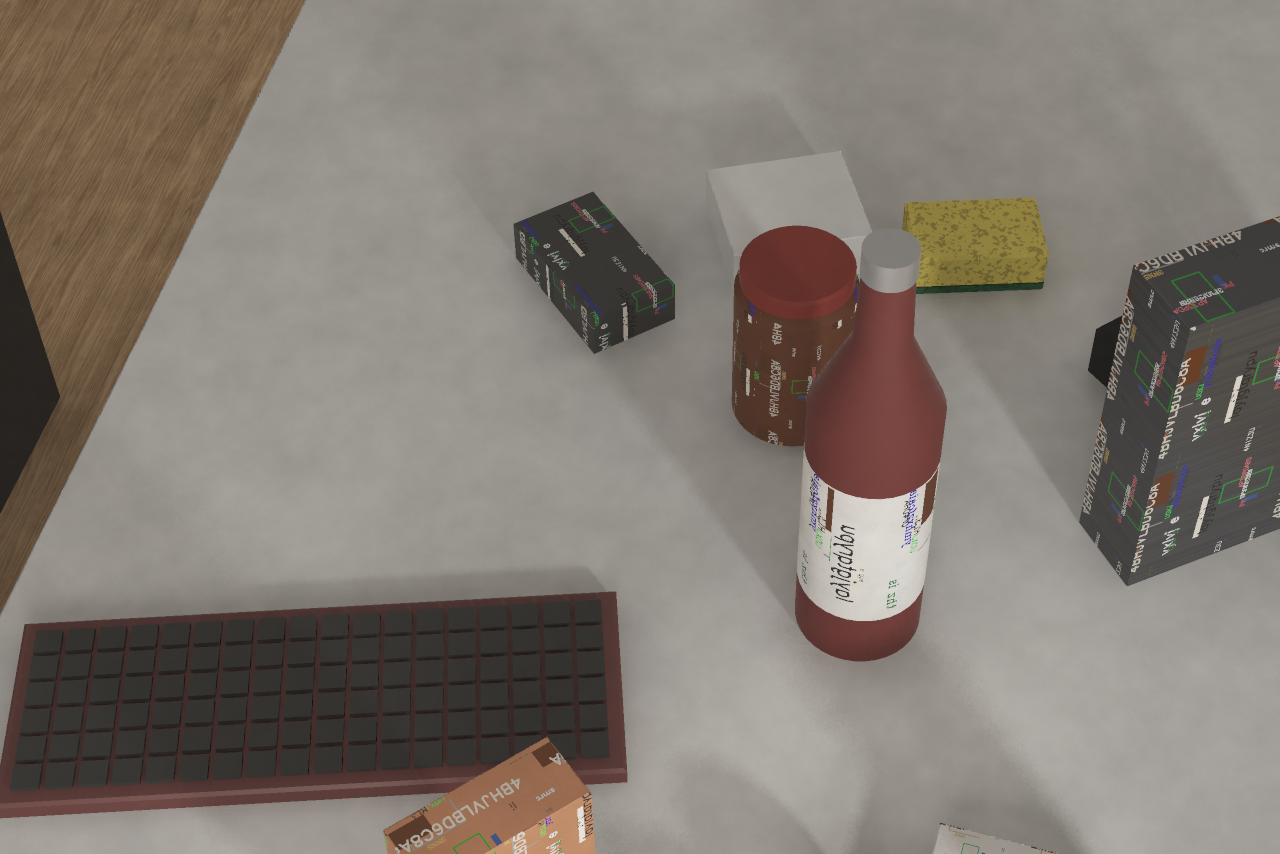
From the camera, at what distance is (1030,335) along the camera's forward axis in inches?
57.11

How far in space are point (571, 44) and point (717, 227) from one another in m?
0.26

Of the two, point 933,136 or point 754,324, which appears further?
point 933,136

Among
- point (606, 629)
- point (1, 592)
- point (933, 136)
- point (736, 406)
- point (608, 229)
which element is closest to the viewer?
point (606, 629)

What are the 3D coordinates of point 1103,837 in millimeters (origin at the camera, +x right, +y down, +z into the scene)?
(258, 229, 1187)

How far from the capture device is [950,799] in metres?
1.21

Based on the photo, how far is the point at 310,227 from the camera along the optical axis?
5.043ft

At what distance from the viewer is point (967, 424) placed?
139.7 centimetres

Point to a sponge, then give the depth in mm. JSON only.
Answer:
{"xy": [978, 245], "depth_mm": 1462}

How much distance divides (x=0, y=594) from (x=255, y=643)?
1.35 metres

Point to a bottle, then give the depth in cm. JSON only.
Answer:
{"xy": [870, 468], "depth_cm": 114.1}

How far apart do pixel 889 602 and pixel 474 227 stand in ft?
1.54

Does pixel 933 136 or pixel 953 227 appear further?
pixel 933 136

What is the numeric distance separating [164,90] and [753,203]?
1.86m

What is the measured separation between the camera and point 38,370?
2649mm

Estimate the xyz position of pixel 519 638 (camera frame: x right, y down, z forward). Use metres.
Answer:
(-0.072, 0.126, 1.266)

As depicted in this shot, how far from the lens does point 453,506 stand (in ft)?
4.46

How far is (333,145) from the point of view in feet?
5.24

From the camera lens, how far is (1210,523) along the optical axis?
1.29m
